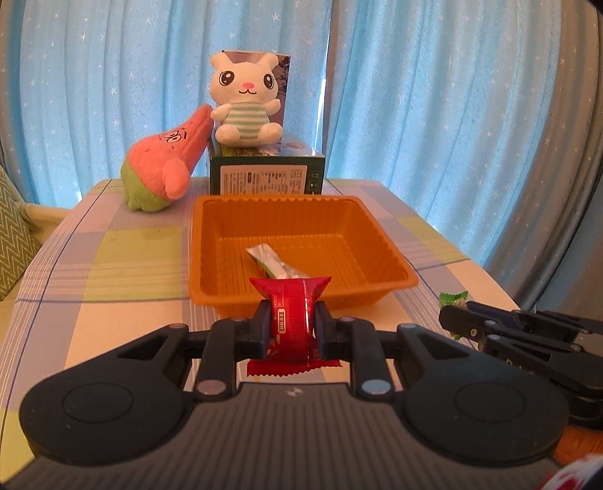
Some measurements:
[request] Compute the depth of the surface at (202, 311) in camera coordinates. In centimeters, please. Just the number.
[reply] 33.2
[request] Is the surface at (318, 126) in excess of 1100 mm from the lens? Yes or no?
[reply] No.
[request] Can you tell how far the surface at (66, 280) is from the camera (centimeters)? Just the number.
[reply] 31.8
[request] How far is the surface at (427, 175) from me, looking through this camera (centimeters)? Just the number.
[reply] 82.6
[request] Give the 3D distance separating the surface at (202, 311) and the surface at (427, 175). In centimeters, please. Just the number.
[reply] 79.6
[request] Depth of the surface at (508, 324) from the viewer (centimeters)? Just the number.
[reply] 15.4
